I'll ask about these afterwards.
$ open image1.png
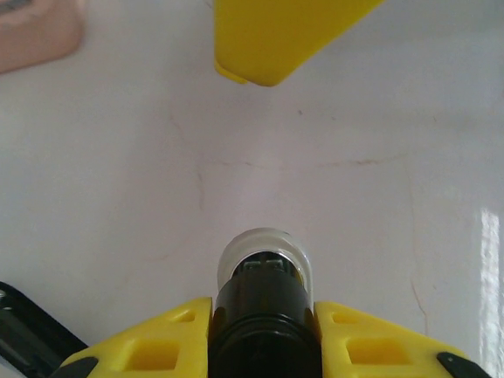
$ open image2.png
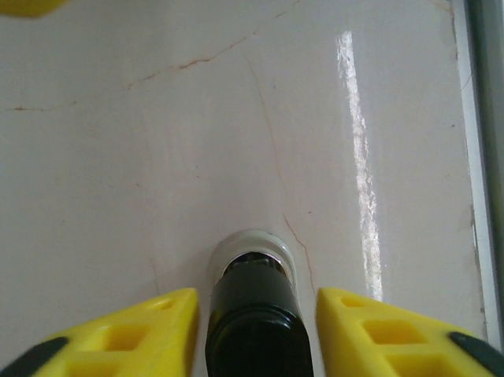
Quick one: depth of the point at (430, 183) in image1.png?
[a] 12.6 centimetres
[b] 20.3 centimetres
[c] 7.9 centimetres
[b] 20.3 centimetres
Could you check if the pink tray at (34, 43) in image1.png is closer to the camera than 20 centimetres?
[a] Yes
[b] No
[b] No
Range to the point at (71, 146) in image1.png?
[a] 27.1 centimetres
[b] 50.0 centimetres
[a] 27.1 centimetres
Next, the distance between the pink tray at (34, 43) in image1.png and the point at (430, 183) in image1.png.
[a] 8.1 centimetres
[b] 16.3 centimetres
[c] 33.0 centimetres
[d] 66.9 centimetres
[c] 33.0 centimetres
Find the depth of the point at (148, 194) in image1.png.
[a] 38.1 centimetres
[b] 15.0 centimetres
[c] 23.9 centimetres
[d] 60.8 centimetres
[c] 23.9 centimetres
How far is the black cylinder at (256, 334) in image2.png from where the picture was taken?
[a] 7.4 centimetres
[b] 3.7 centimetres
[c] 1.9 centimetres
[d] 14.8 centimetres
[a] 7.4 centimetres
